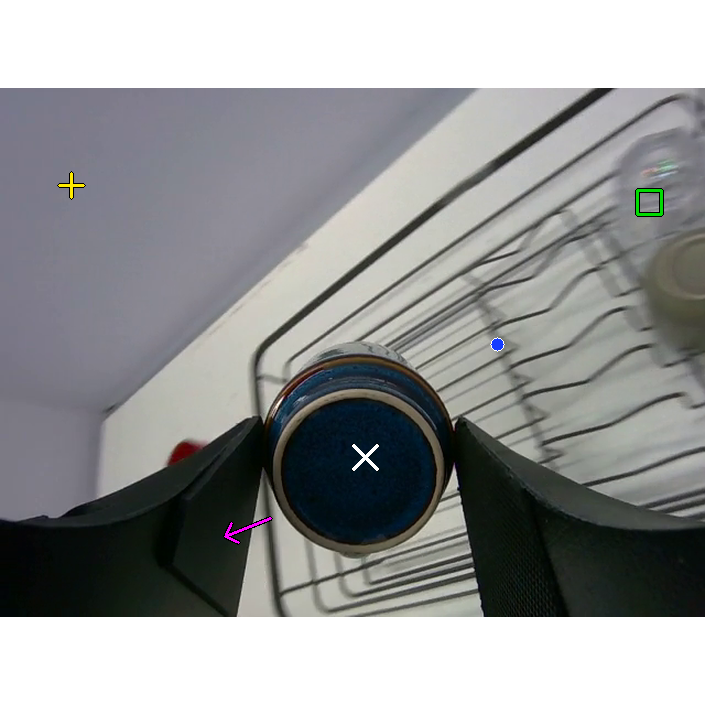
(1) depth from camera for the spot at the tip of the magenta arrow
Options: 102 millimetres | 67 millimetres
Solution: 102 millimetres
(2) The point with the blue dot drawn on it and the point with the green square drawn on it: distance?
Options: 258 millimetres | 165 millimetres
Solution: 165 millimetres
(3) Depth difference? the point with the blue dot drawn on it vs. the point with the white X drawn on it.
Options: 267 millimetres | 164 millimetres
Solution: 267 millimetres
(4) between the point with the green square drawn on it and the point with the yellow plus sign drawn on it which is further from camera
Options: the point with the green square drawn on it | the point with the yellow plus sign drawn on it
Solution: the point with the yellow plus sign drawn on it
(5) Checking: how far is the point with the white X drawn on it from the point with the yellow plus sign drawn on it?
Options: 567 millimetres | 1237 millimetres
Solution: 567 millimetres
